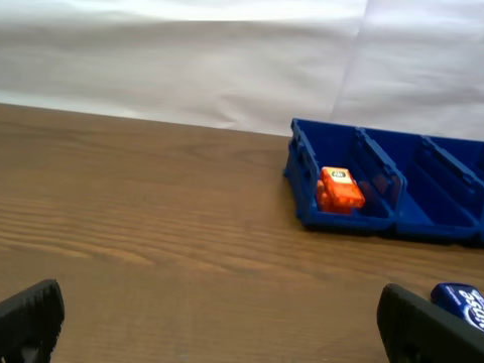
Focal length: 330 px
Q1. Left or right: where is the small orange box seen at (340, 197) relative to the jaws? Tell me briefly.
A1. Right, judging by the image.

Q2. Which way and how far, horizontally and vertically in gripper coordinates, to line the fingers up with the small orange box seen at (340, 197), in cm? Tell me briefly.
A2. It's 13.2 centimeters right and 11.3 centimeters down.

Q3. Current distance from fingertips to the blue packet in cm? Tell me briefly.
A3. 30.1 centimeters away.

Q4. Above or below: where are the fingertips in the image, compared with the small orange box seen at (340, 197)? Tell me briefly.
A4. In the image, the fingertips are below the small orange box seen at (340, 197).

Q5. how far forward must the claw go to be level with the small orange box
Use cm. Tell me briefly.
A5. About 27.5 centimeters, forward only.

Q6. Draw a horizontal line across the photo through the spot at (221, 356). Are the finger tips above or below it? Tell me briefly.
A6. In the photo, the finger tips are above the spot at (221, 356).

